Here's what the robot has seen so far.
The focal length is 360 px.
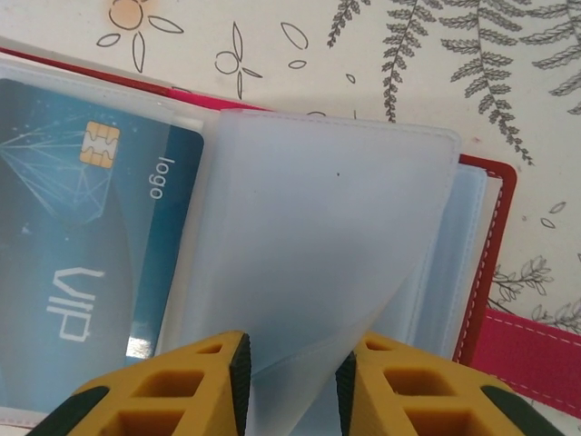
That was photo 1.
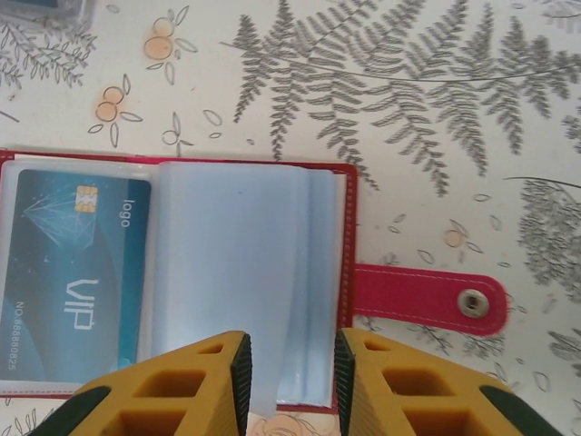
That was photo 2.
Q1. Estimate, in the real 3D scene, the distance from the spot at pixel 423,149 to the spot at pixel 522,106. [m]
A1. 0.048 metres.

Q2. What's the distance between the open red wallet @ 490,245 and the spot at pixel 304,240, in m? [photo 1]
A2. 0.059 metres.

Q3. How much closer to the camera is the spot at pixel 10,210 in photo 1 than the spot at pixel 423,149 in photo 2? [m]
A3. 0.061 metres.

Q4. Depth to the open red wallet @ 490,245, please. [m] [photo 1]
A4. 0.107 metres.

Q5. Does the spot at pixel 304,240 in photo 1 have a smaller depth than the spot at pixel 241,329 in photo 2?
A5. Yep.

